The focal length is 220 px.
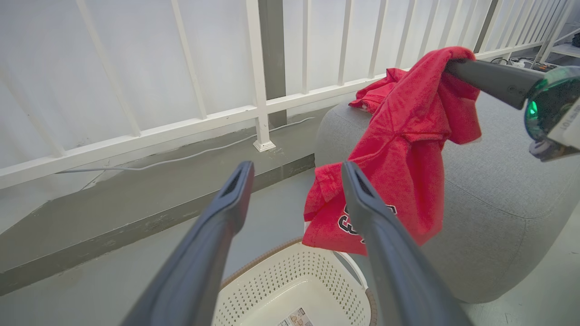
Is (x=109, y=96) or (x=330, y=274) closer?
(x=330, y=274)

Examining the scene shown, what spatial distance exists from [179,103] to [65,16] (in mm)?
406

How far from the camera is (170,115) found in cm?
89.5

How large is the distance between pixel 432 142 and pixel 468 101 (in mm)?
43

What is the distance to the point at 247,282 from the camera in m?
0.457

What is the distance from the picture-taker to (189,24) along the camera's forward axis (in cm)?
76.9

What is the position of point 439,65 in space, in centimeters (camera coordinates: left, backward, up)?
(-11.8, -16.9, 7.0)

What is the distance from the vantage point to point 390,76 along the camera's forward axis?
0.546 meters

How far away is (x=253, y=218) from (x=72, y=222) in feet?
1.717

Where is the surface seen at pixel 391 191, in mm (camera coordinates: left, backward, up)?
(-93, -199, -33)

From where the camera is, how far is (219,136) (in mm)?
1002

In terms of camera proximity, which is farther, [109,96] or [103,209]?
[109,96]

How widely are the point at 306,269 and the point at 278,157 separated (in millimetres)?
427

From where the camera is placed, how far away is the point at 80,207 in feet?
2.165

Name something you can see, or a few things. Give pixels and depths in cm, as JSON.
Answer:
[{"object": "basket", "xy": [290, 289], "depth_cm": 53.7}, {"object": "seat", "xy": [498, 189], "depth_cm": 35.5}]

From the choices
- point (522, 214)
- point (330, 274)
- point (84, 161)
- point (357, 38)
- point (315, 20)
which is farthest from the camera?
point (357, 38)

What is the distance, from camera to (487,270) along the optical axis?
14.11 inches

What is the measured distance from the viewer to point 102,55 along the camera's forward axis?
50.2 cm
